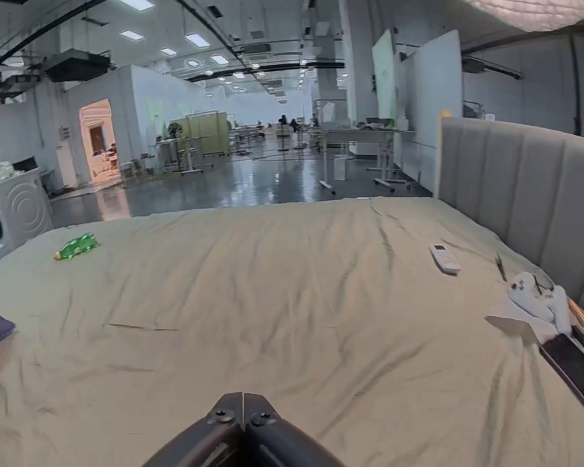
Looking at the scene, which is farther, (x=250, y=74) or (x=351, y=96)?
(x=250, y=74)

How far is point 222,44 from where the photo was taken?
654.6 cm

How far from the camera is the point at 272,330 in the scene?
44.6 cm

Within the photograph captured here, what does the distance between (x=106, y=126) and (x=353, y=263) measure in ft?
26.117

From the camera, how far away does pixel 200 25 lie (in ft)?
19.585

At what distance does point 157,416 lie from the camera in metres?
0.280

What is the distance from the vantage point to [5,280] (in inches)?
24.96

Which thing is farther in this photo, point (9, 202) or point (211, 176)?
point (211, 176)

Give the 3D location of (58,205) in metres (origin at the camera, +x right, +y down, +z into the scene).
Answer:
(-4.911, -0.804, 4.700)

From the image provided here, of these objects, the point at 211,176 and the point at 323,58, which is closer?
the point at 211,176

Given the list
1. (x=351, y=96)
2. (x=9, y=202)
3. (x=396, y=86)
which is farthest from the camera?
(x=351, y=96)

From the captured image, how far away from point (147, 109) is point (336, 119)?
15.715 ft

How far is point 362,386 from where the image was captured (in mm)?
335

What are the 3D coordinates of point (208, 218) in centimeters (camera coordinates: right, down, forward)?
(-30.7, -6.1, 103.0)

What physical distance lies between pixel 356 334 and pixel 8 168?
131.79 inches

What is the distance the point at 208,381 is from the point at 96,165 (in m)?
8.134

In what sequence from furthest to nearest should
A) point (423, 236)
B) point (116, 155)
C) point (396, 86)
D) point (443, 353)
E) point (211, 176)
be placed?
point (116, 155) → point (211, 176) → point (396, 86) → point (423, 236) → point (443, 353)

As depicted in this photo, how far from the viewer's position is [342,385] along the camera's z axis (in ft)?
1.109

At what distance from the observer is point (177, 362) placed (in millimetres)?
371

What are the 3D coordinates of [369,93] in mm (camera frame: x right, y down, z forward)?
(1674, -2934, 5471)

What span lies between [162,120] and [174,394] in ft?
25.421

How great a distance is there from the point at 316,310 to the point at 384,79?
4.341 meters

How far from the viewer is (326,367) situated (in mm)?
370
